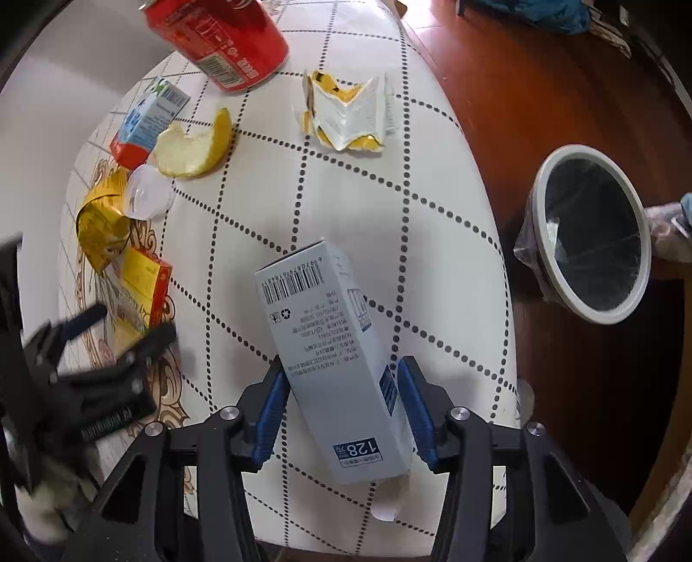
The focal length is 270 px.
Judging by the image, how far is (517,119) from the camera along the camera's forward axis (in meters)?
0.47

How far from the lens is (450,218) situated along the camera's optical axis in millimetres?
122

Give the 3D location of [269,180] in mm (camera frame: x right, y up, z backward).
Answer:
(-44, 66, -143)

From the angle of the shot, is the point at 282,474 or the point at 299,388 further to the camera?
the point at 282,474

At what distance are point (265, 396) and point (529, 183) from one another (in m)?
0.68

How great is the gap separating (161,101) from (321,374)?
26.4 centimetres

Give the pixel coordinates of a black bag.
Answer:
[591, 233]

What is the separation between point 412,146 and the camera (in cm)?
12.5

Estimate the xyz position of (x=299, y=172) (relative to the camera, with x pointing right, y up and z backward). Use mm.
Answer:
(-25, 68, -139)

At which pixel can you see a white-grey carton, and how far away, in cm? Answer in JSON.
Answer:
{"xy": [332, 359], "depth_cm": 10.0}

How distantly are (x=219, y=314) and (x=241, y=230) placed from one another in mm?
54

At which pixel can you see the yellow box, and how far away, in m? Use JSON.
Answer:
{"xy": [142, 282], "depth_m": 0.165}

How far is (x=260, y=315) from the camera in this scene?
0.14 meters

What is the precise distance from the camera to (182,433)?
6.5cm

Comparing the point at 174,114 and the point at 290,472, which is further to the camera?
the point at 174,114

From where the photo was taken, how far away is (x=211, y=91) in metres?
0.16

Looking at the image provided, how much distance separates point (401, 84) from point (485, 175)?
49.7cm

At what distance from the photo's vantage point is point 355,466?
9.7cm

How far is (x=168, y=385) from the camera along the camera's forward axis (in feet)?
0.56

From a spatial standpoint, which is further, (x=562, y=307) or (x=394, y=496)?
(x=562, y=307)
